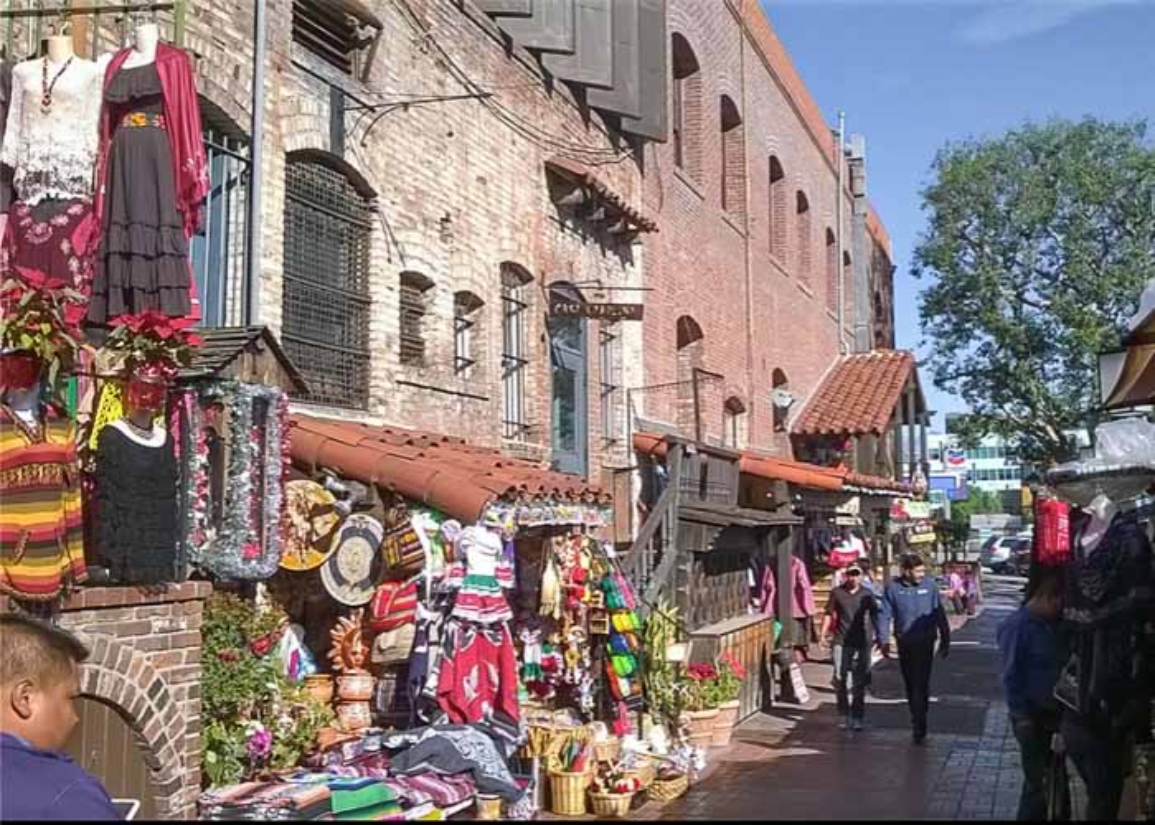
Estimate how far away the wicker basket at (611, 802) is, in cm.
861.7
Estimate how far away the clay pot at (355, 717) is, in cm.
829.7
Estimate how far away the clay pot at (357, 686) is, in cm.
832.0
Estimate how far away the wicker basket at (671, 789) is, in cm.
929.7
